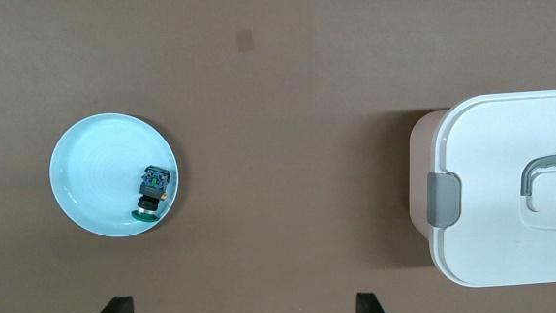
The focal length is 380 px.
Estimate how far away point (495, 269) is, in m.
0.454
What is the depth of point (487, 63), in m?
0.571
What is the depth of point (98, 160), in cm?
56.2
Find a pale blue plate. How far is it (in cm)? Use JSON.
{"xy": [101, 157], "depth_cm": 56.2}
